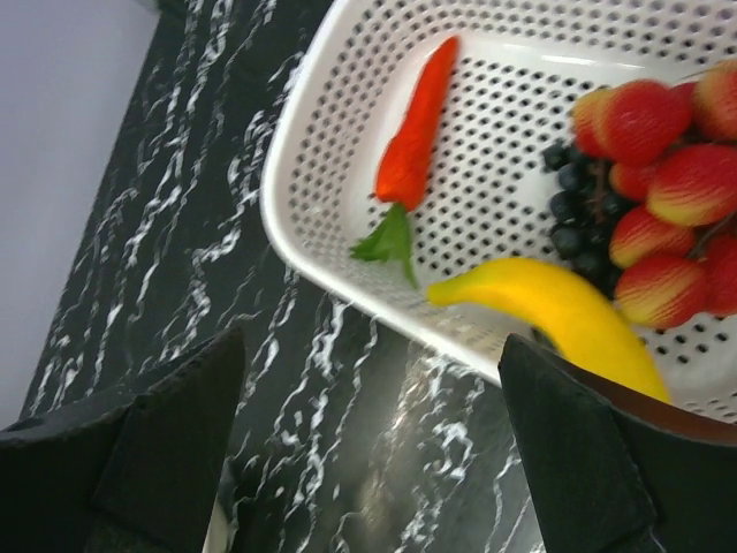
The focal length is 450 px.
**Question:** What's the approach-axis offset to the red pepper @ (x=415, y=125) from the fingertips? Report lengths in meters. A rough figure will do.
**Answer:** 0.23

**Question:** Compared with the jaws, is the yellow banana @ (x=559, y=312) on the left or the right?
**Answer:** right

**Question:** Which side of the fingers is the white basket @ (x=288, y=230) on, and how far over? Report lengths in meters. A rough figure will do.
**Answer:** left by 0.06

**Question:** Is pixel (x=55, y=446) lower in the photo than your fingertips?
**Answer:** yes

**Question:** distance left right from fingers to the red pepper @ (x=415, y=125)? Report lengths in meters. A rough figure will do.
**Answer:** right by 0.03

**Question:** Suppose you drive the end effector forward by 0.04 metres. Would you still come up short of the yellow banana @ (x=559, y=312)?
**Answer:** yes

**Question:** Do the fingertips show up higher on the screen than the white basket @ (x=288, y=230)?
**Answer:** no

